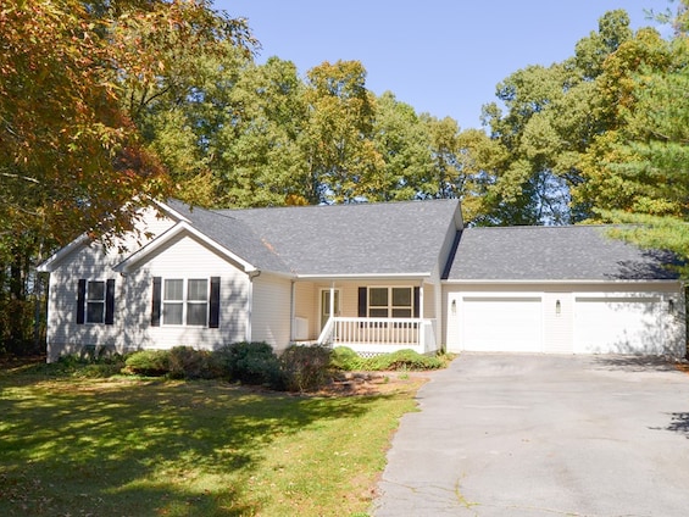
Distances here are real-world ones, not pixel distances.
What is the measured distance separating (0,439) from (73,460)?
206cm

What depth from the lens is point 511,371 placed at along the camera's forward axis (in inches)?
701

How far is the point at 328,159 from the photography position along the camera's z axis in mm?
38351

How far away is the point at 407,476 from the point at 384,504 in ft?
3.51

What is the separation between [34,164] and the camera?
7.88 meters

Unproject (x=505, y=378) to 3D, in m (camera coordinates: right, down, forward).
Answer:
(4.25, 3.17, 16.36)

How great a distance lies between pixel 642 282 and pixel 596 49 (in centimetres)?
2213

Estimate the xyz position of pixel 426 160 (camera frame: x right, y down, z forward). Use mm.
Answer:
(5320, -6392, 40371)

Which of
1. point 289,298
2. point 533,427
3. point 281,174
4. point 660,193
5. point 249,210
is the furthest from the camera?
point 281,174

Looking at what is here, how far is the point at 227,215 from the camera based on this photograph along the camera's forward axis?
27.1 meters

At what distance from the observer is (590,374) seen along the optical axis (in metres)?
16.8

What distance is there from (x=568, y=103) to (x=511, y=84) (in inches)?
286

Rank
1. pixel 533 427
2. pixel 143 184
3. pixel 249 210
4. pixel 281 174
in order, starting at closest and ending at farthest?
1. pixel 143 184
2. pixel 533 427
3. pixel 249 210
4. pixel 281 174

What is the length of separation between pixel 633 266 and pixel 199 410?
1687cm

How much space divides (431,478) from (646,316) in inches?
675

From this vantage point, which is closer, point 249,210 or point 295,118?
point 249,210

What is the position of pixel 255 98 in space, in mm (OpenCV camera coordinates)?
(-5685, -10240, 39665)

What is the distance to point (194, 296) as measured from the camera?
19815 mm

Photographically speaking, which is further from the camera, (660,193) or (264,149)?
(264,149)

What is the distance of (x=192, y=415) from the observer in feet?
38.0

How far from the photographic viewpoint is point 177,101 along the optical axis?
38.1 metres

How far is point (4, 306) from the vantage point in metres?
24.0

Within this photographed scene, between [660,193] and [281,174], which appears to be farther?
[281,174]
